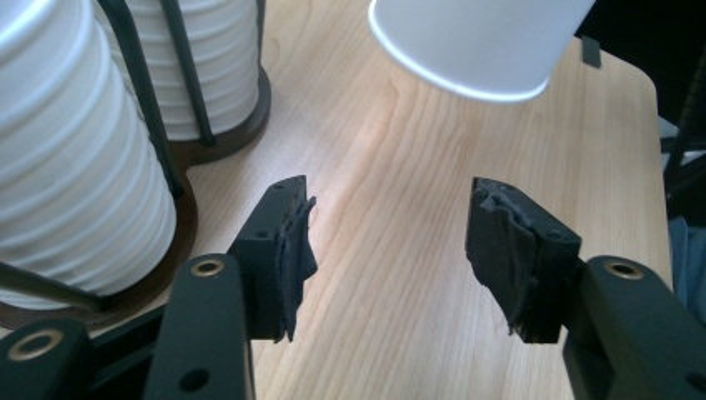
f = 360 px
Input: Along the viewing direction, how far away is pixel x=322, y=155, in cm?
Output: About 24.4 cm
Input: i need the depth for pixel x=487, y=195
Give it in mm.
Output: About 97 mm
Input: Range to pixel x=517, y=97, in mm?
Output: About 159 mm
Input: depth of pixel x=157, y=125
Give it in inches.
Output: About 5.9 in
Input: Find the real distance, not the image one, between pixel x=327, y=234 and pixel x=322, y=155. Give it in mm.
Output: About 57 mm
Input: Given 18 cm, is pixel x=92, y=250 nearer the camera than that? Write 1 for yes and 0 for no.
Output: 1
